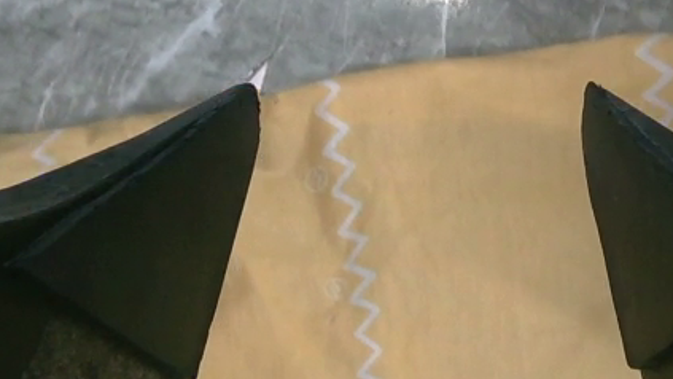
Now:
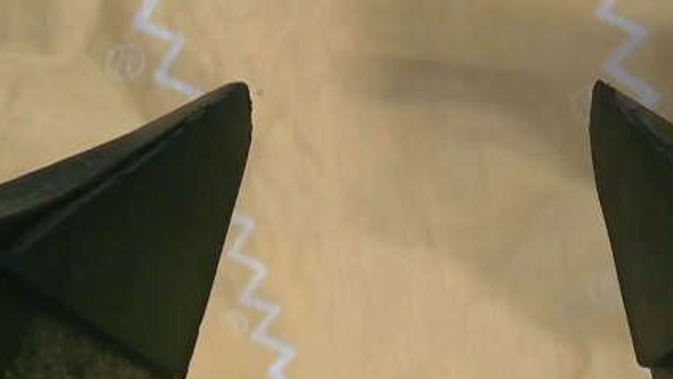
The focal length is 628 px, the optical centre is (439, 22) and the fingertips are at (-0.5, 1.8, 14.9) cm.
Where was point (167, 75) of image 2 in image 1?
[339, 190]
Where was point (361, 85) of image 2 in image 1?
[477, 212]
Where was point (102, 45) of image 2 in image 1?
[304, 166]
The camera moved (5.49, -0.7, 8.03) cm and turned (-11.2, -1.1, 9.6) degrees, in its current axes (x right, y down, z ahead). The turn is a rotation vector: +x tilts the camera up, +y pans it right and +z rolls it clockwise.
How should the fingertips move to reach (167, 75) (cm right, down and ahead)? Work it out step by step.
Same point in image 1: (339, 190)
Lens distortion: small
Without the rotation = (339, 190) rotated by (11.2, 1.1, -9.6) degrees = (373, 76)
Shift in x = 373 - 167 = 206 px
Pixels from centre = 373 - 439 = -66 px
Depth = (focal length · move right - pixels from centre · move ahead) / shift = (628 · 5.49 - (-66) · 8.03) / 206 = (3447.72 - (-529.98)) / 206 = 3977.7 / 206 = 19.3 cm
Right of the camera = (x - centre x) · depth / focal length = (167 - 439) · 19.3 / 628 = -8.4 cm
Down from the camera = (y - centre y) · depth / focal length = (75 - 22) · 19.3 / 628 = 1.6 cm
Offset = (right, down, depth) - fingertips = (-8.4, 1.6, 19.3) - (-0.5, 1.8, 14.9) = (-7.9, -0.2, 4.4) cm
Between the fingers? no
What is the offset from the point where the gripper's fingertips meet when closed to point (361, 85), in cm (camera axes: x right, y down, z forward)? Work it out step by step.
Same point in image 1: (477, 212)
Lens distortion: small
Without the rotation = (477, 212) rotated by (11.2, 1.1, -9.6) degrees = (507, 75)
Shift in x = 507 - 361 = 146 px
Pixels from centre = 507 - 439 = 68 px
Depth = (focal length · move right - pixels from centre · move ahead) / shift = (628 · 5.49 - 68 · 8.03) / 146 = (3447.72 - 546.04) / 146 = 2901.68 / 146 = 19.9 cm
Right of the camera = (x - centre x) · depth / focal length = (361 - 439) · 19.9 / 628 = -2.5 cm
Down from the camera = (y - centre y) · depth / focal length = (85 - 22) · 19.9 / 628 = 2.0 cm
Offset = (right, down, depth) - fingertips = (-2.5, 2.0, 19.9) - (-0.5, 1.8, 14.9) = (-2.0, 0.2, 5.0) cm
Between the fingers? no
